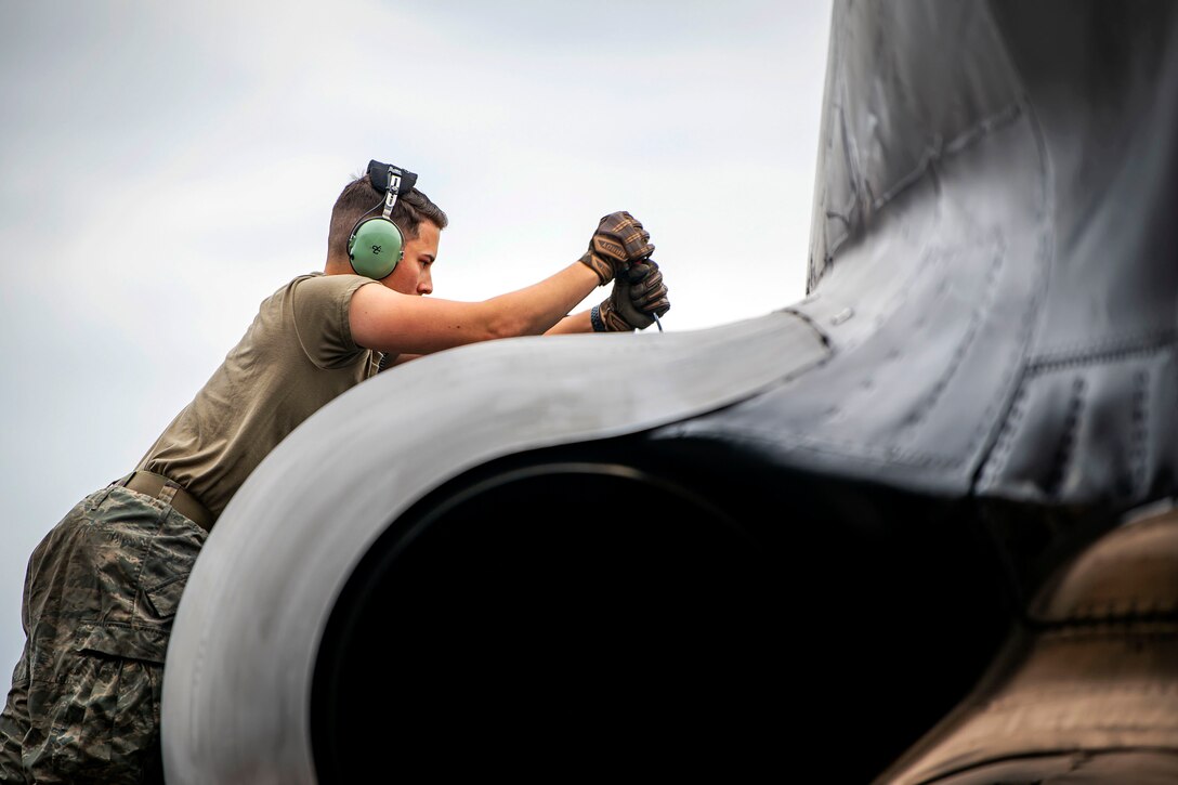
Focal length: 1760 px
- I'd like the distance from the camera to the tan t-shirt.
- 2.98 meters
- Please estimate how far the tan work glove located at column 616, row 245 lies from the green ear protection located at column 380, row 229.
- 0.44 meters
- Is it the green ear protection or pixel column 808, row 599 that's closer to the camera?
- Pixel column 808, row 599
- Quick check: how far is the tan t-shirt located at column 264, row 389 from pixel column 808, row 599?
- 1.28 meters
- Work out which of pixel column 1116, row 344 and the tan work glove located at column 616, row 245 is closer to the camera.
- Pixel column 1116, row 344
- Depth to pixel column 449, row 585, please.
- 1.99 meters
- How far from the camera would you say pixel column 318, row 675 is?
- 1.98 meters
